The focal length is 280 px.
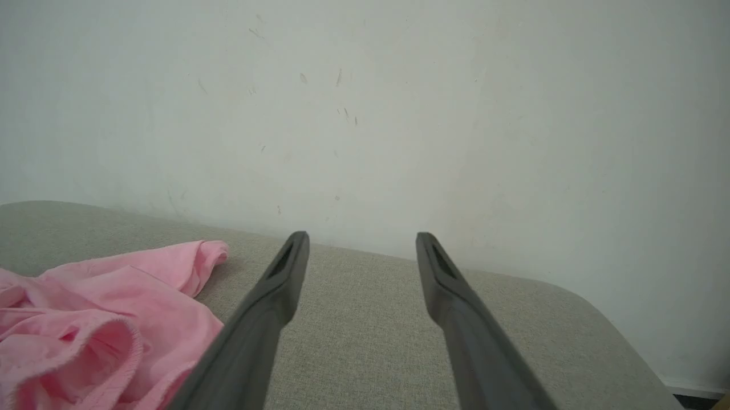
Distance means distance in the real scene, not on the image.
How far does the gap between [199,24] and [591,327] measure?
2.447 feet

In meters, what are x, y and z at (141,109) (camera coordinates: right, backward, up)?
(-0.454, -0.561, 0.193)

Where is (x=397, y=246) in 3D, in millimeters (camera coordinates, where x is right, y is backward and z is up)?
(70, -582, -90)

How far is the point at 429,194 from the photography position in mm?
525

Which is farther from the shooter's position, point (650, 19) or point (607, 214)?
point (607, 214)

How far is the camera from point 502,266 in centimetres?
55.9

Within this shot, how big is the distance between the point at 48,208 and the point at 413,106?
2.229 ft

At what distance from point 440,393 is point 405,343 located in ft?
0.181

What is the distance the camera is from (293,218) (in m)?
0.599

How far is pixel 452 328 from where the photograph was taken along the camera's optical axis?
0.235 feet

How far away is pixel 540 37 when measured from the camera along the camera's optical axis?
40.0 centimetres

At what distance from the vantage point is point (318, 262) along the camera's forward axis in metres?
0.402

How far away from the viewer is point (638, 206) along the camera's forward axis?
0.469 meters

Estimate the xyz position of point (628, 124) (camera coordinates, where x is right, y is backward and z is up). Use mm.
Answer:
(414, -423, 124)

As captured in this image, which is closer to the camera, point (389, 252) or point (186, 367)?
point (186, 367)

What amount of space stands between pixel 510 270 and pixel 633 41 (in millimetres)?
419

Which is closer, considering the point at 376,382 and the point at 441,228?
the point at 376,382

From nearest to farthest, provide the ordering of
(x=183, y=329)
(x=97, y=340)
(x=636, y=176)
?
(x=97, y=340) < (x=183, y=329) < (x=636, y=176)

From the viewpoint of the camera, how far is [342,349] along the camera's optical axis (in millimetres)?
262

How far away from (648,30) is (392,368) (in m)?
0.561

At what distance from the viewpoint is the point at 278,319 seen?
3.10 inches

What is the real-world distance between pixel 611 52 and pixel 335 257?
50.5 centimetres

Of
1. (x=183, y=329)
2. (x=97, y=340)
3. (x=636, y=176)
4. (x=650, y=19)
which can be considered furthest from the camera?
(x=636, y=176)
